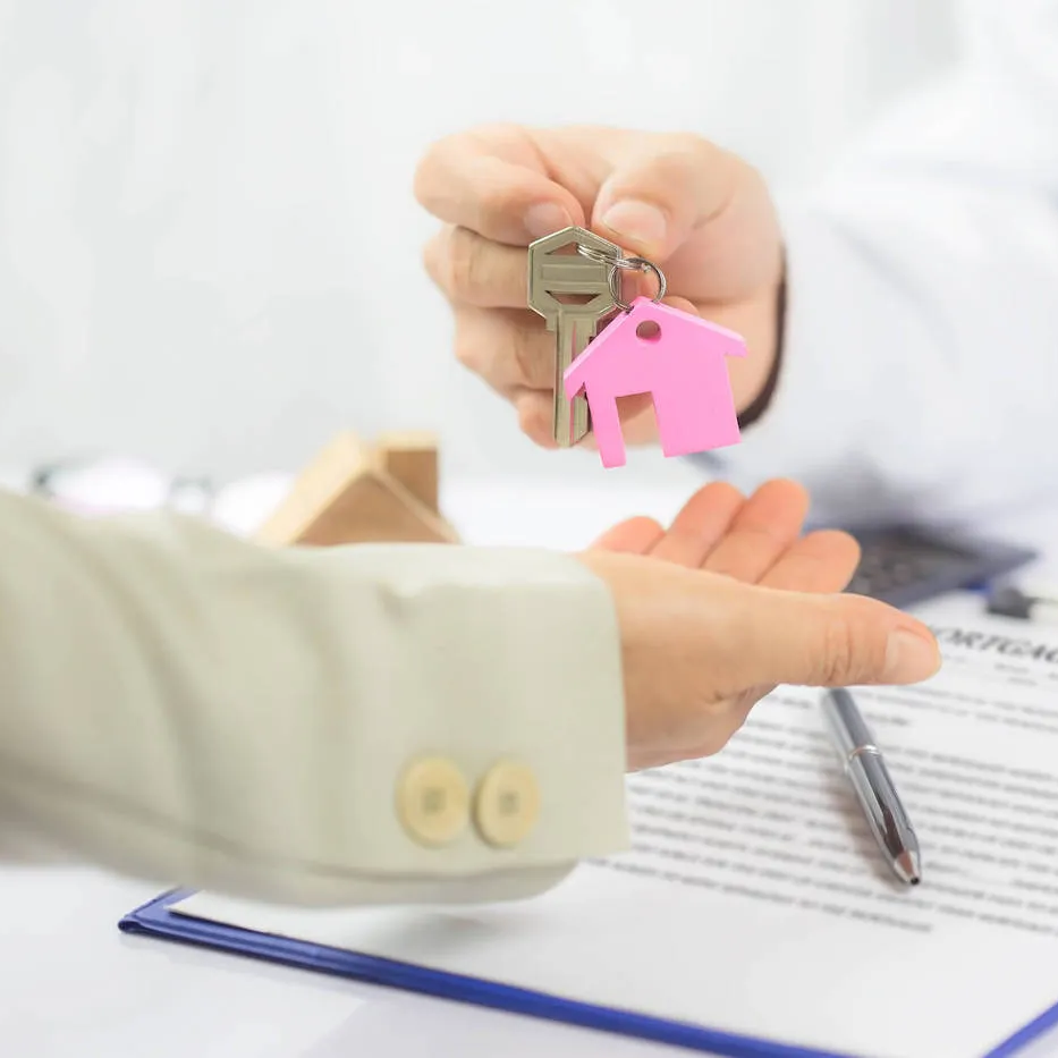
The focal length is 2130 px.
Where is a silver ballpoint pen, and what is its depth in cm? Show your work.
Location: (873, 785)
Opposite edges: (831, 688), (916, 883)
Size in pixels = √((916 − 831)² + (883 − 688)²) = 213 px
Physical size ≈ 6.1 cm
Depth = focal length × physical size / size in pixels = 2130 × 6.1 / 213 = 61.0 cm
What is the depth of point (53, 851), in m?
0.472
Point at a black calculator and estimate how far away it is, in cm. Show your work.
Location: (927, 565)
Opposite edges: (855, 567), (1035, 557)
Size in pixels = √((1035 − 855)² + (567 − 557)²) = 180 px
Physical size ≈ 6.9 cm
Depth = focal length × physical size / size in pixels = 2130 × 6.9 / 180 = 81.7 cm
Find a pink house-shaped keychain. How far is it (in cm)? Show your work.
Location: (662, 375)
Opposite edges: (573, 363), (731, 392)
Size in pixels = √((731 − 573)² + (392 − 363)²) = 161 px
Physical size ≈ 4.2 cm
Depth = focal length × physical size / size in pixels = 2130 × 4.2 / 161 = 55.6 cm
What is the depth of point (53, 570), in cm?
46.9
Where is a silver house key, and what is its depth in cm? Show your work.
Location: (572, 310)
Opposite edges: (567, 447), (575, 228)
Size in pixels = √((575 − 567)² + (447 − 228)²) = 219 px
Physical size ≈ 5.8 cm
Depth = focal length × physical size / size in pixels = 2130 × 5.8 / 219 = 56.4 cm
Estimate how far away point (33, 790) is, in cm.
46.3
